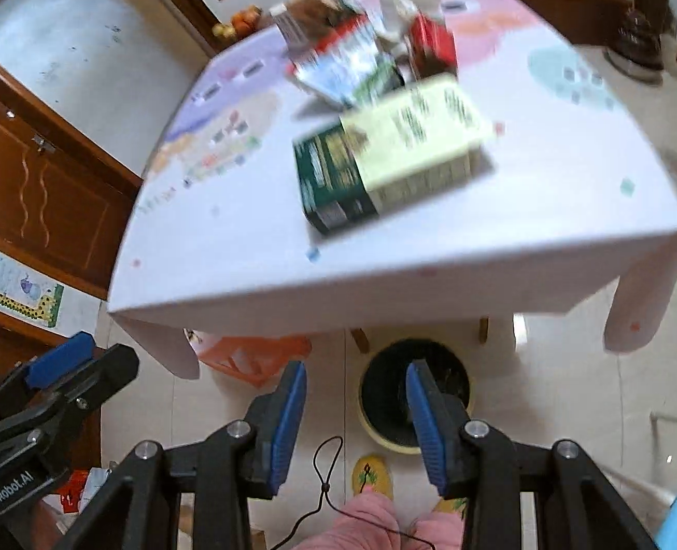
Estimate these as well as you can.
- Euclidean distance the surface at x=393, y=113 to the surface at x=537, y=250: 15.0 centimeters
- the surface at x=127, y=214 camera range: 190.2 centimeters
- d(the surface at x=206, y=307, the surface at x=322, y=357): 66.6 centimeters
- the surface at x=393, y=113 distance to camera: 22.6 centimeters
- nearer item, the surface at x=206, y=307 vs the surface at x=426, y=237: the surface at x=426, y=237
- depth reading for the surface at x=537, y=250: 17.6 centimeters
